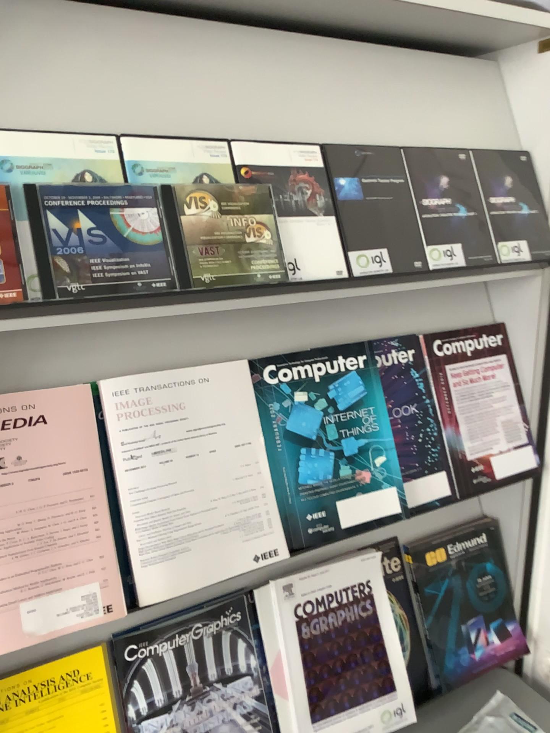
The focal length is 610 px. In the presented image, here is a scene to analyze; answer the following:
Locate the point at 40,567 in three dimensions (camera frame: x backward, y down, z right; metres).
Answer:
(-0.68, 0.23, -0.26)

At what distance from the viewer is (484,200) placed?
0.94 metres

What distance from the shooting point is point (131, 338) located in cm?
81

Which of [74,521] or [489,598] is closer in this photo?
[74,521]

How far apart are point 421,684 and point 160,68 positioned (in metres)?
1.09

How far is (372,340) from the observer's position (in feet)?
3.21

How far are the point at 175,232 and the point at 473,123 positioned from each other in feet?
1.92

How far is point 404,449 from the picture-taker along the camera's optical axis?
95 cm

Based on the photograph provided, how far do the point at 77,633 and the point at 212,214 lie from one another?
1.94 ft

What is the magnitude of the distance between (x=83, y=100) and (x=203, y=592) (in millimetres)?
698

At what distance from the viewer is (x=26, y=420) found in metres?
0.70

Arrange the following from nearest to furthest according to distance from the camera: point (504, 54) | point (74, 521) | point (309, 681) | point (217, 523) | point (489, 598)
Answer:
point (74, 521) < point (217, 523) < point (309, 681) < point (504, 54) < point (489, 598)

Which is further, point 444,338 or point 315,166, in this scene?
point 444,338

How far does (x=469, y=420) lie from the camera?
1027mm

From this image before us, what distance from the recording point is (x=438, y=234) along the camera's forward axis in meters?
0.88

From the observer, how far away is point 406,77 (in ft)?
3.07

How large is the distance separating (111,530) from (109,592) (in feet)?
0.24

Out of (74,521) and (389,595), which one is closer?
(74,521)

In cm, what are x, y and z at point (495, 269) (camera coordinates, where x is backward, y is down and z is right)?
(-92, -14, 34)

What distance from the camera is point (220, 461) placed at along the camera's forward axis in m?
0.80

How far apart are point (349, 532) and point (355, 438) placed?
14 centimetres

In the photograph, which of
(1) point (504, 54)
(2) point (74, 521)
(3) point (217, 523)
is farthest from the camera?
(1) point (504, 54)

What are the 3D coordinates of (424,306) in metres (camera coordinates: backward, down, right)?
(-1.04, -0.09, 0.26)
